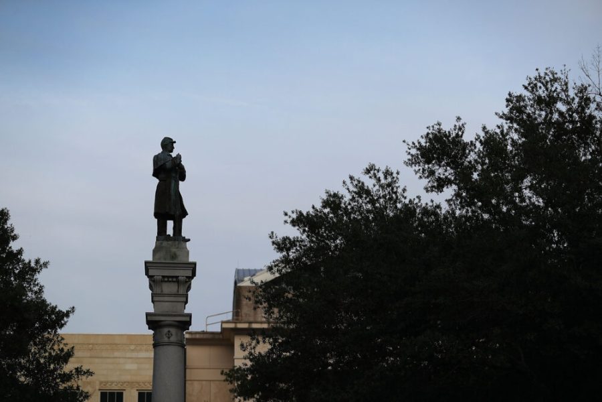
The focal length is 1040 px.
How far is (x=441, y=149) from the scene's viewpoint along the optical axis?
32.2 metres

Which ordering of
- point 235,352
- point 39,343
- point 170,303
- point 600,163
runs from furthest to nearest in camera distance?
1. point 235,352
2. point 39,343
3. point 600,163
4. point 170,303

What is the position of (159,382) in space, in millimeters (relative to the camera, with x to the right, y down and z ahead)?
(-3125, 4012, 22922)

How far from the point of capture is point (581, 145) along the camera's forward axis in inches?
1200

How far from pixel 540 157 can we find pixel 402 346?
246 inches

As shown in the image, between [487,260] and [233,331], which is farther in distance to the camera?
[233,331]

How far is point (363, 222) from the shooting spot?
32.7m

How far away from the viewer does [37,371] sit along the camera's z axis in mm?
34219

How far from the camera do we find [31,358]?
34.5 m

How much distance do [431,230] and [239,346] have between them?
75.1 ft

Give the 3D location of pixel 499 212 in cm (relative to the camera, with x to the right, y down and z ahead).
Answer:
(532, 30, 2781)

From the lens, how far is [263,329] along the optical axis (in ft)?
108

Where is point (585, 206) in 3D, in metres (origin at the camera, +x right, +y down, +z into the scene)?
(7.23, 0.13, 26.38)

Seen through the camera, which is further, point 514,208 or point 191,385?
point 191,385

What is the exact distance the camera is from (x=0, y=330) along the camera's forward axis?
33906 mm

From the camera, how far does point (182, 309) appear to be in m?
23.2

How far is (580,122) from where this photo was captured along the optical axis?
30578 mm

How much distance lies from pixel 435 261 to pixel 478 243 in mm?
1303

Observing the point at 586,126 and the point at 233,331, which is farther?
the point at 233,331

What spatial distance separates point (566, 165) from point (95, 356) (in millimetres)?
33367

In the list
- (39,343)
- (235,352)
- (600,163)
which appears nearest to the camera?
(600,163)

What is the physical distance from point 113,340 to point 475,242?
3219cm

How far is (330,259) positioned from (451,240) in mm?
5405
